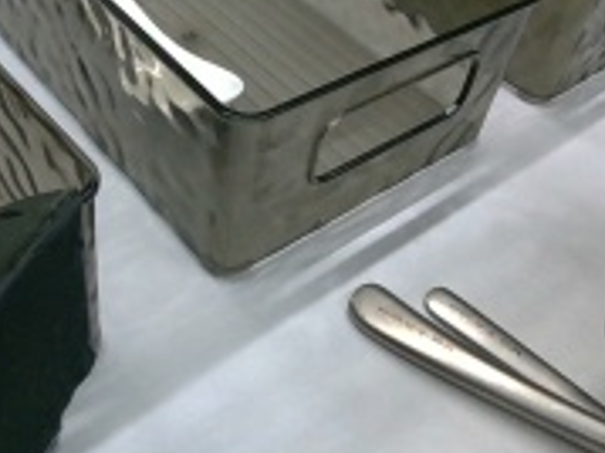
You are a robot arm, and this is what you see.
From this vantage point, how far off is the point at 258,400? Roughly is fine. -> 24 centimeters
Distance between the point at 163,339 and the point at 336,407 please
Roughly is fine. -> 6 centimeters
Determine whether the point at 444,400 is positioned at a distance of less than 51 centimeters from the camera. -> yes
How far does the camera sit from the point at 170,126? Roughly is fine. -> 24 centimeters
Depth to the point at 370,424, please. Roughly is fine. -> 24 centimeters
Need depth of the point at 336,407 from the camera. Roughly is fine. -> 24 centimeters
